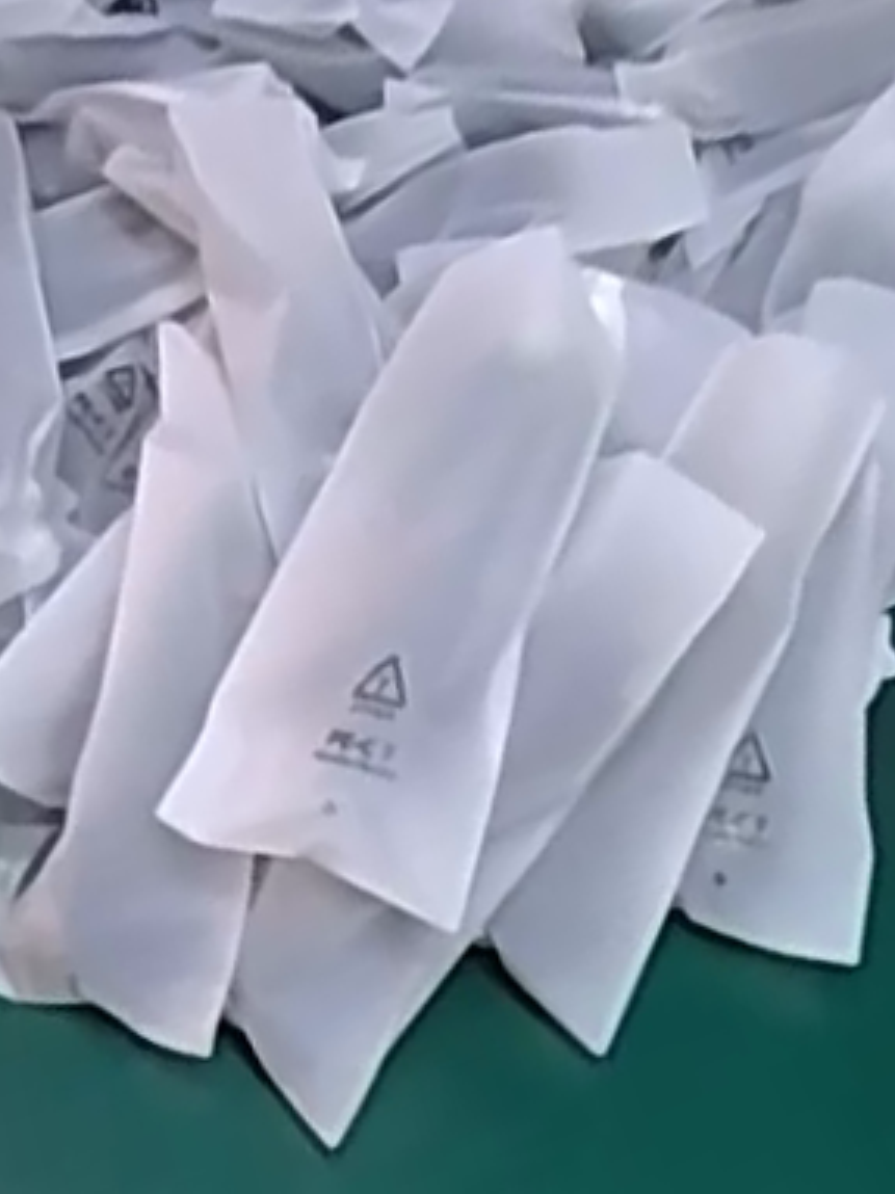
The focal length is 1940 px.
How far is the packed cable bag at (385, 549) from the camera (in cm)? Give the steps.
Edge pixels: (536, 230), (314, 865)
Physical size ~ 14.5 cm
Size in the image = sqrt((536 - 314)**2 + (865 - 230)**2) = 673 px
Distance = focal length * physical size / size in the image = 1940 * 14.5 / 673 = 41.8 cm
